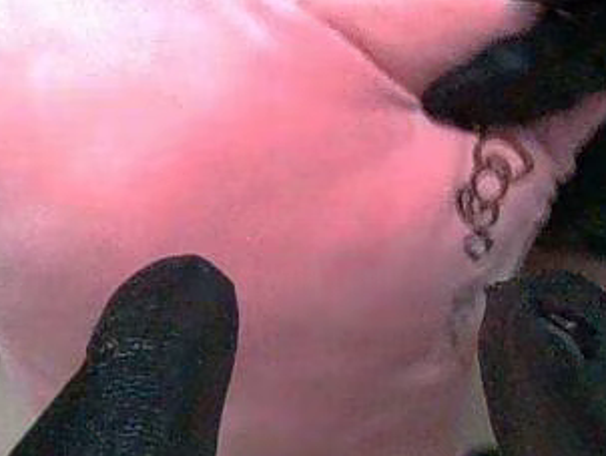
<question>Which is the far one, the spot at pixel x=498, y=185 or the spot at pixel x=502, y=434?</question>
<answer>the spot at pixel x=498, y=185</answer>
<question>How far is the spot at pixel x=103, y=133 to the pink pillow seen at x=201, y=217?</question>
<answer>4.8 cm</answer>
<question>Estimate, in the real 3D scene, the distance from the spot at pixel x=498, y=185 to the spot at pixel x=502, y=434.</question>
<answer>24.0 cm</answer>
<question>How far back from the lens is the pink pillow seen at x=201, y=217?</question>
<answer>31.5 cm</answer>
<question>Estimate the camera's range to the spot at pixel x=410, y=272.</question>
<answer>33.4 cm</answer>
